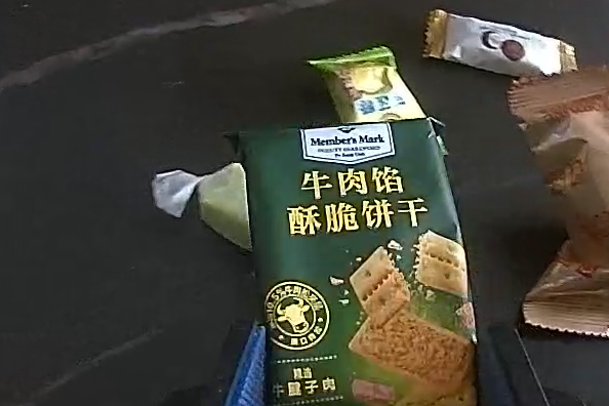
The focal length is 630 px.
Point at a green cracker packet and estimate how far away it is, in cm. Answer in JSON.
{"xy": [354, 219], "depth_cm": 13.2}
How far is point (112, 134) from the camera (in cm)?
18.9
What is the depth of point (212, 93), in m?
0.204
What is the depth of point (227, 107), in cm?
20.2
